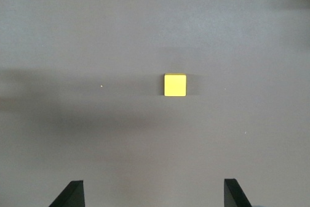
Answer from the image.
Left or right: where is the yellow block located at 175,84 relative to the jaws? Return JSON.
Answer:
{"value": "right"}
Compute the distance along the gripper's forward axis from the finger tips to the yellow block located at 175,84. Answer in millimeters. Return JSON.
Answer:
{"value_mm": 393}
